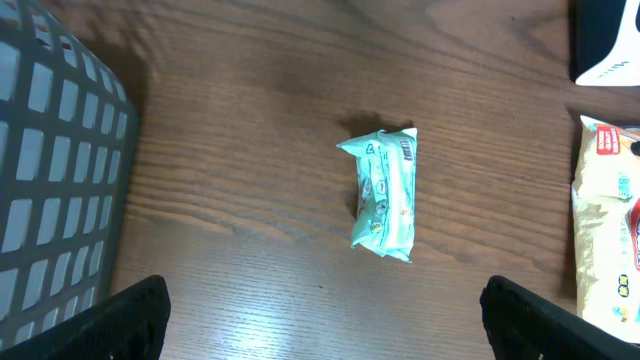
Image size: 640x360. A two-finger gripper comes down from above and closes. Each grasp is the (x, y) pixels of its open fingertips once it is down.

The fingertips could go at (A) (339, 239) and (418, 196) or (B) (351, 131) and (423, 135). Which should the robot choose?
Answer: A

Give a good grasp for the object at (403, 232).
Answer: [[346, 188], [420, 194]]

